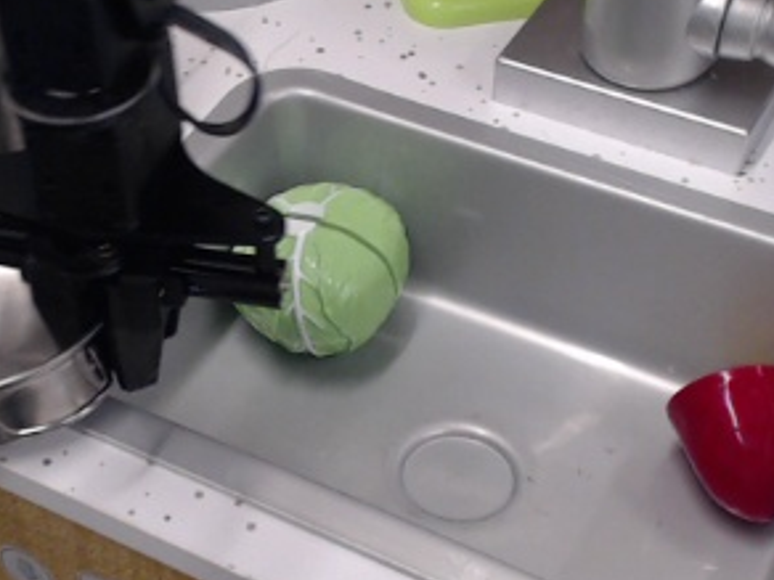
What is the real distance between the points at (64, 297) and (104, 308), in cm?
3.3
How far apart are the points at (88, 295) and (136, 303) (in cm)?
2.7
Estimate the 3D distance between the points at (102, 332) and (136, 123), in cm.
9.0
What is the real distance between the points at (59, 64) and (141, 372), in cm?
11.1
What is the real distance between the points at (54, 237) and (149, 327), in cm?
3.6
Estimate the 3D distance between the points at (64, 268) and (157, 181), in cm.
3.5
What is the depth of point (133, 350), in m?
0.463
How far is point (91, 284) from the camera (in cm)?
47.1
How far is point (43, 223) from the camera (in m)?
0.435
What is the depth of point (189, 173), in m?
0.443
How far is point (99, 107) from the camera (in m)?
0.394
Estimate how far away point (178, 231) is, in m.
0.428
